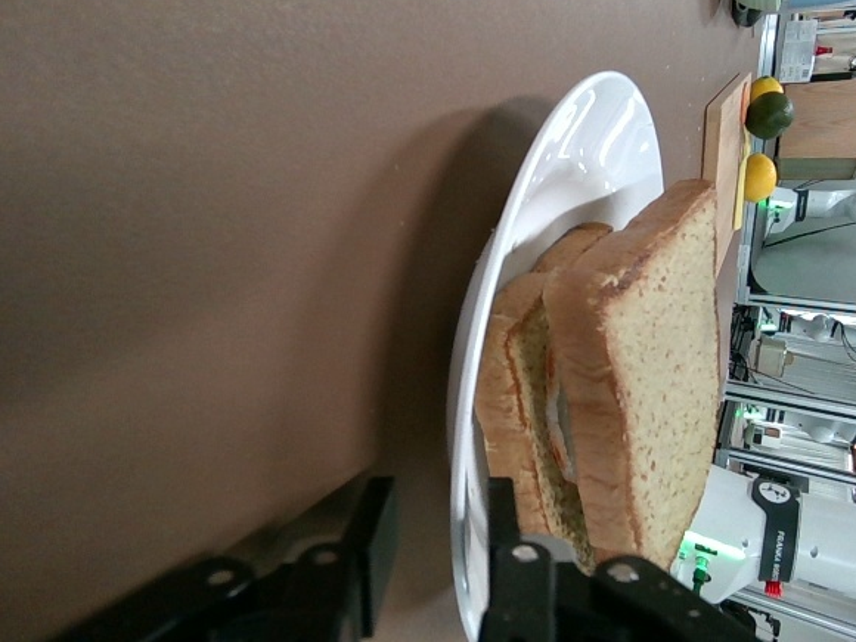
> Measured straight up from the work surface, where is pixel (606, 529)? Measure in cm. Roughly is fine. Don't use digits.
Five centimetres
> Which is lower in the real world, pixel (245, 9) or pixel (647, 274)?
Pixel (245, 9)
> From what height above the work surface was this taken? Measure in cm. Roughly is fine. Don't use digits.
Nine centimetres
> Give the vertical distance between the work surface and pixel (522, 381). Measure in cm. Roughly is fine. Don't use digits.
Two centimetres
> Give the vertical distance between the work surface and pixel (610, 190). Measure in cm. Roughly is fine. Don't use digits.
Two centimetres
